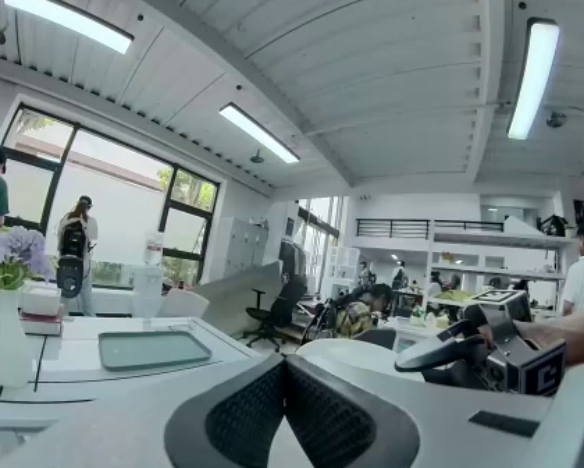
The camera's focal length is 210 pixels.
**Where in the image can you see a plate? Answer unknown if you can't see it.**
(155, 350)

